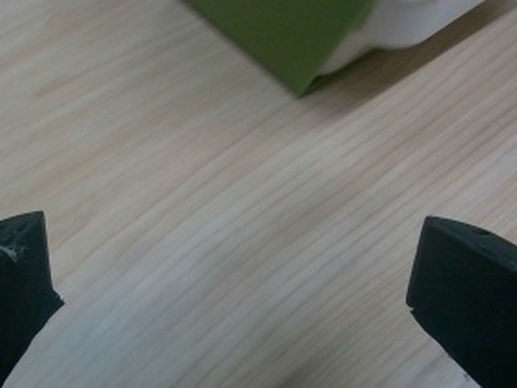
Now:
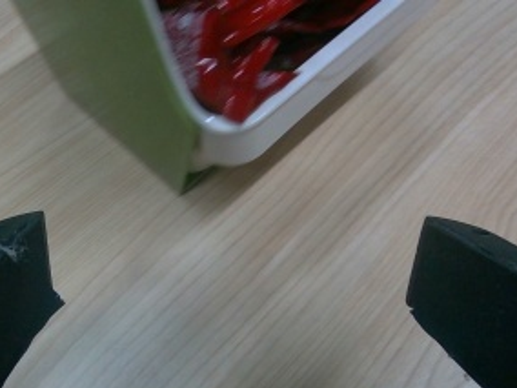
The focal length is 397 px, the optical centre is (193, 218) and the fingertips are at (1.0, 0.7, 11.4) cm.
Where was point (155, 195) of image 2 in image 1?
[272, 95]
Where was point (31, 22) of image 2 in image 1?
out of view
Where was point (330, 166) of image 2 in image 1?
[463, 86]
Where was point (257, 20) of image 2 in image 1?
out of view
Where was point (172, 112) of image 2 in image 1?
out of view
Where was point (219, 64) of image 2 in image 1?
out of view
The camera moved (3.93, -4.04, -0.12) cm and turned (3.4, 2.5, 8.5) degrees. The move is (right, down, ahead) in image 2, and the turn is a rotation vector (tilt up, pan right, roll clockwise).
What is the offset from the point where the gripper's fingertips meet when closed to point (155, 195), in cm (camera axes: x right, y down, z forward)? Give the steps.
Match in image 1: (272, 95)
Lens distortion: small
Without the rotation = (272, 95) rotated by (-3.4, -2.5, -8.5) degrees = (236, 112)
Parallax in y = 112 − 195 = -83 px
Pixels from centre = 112 − 218 = -106 px
Depth = (focal length × move down − pixels from centre × move ahead) ÷ parallax = (397 × (-4.04) − (-106) × (-0.12)) ÷ (-83) = (-1603.88 − 12.72) ÷ (-83) = -1616.6 ÷ (-83) = 19.5 cm
Right of the camera = (x − centre x) × depth ÷ focal length = (155 − 193) × 19.5 ÷ 397 = -1.9 cm
Down from the camera = (y − centre y) × depth ÷ focal length = (195 − 218) × 19.5 ÷ 397 = -1.1 cm
Offset = (right, down, depth) − fingertips = (-1.9, -1.1, 19.5) − (1.0, 0.7, 11.4) = (-2.9, -1.8, 8.1) cm
Between the fingers? no
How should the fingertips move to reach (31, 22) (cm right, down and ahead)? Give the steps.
Match in image 1: out of view, so can't triangulate
Estimated depth ≈ 19.8 cm
Right of the camera = (x − centre x) × depth ÷ focal length = (31 − 193) × 19.8 ÷ 397 = -8.1 cm
Down from the camera = (y − centre y) × depth ÷ focal length = (22 − 218) × 19.8 ÷ 397 = -9.8 cm
Offset = (right, down, depth) − fingertips = (-8.1, -9.8, 19.8) − (1.0, 0.7, 11.4) = (-9.1, -10.5, 8.4) cm
Between the fingers? no
